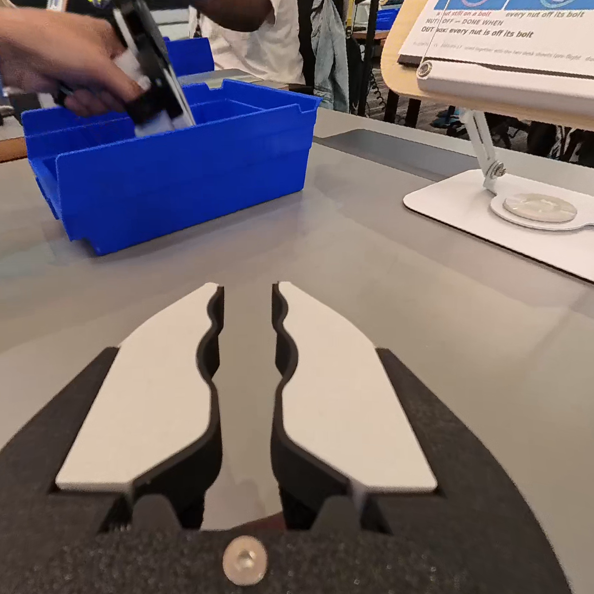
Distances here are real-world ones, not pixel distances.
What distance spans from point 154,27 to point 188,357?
392 mm

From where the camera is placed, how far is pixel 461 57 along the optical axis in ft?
1.077

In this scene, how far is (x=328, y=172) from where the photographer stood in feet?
1.709

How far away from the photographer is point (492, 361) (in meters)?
0.252

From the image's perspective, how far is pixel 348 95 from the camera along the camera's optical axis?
1.369m

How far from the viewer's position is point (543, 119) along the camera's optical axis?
29.8 cm

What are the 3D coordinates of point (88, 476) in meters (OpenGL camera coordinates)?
(-0.037, -0.032, -0.057)

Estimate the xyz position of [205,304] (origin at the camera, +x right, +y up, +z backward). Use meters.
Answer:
(-0.029, -0.003, -0.108)

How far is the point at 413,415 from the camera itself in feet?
0.258

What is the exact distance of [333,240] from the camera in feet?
1.227

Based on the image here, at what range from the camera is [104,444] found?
2.49 inches

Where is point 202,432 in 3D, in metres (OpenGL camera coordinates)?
(-0.019, -0.027, -0.068)

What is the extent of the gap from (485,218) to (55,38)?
1.447 ft

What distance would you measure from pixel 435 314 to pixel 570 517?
0.142 m

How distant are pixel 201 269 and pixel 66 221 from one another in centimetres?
12.6

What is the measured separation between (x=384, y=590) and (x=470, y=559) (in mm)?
17

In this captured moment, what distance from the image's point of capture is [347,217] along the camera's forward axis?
41.4cm
